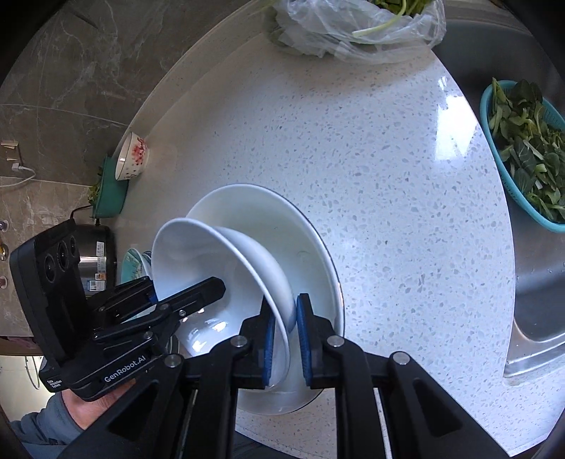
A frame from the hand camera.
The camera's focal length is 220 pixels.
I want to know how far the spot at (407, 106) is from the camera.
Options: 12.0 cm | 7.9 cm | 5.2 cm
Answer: 12.0 cm
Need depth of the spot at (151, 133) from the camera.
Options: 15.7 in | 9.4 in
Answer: 15.7 in
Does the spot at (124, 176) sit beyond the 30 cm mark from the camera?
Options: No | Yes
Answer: Yes
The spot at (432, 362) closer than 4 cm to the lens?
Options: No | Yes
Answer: No
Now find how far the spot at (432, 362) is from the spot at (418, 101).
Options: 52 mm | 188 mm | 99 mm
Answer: 188 mm
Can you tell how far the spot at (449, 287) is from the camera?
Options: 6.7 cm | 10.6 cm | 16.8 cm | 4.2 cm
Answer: 10.6 cm
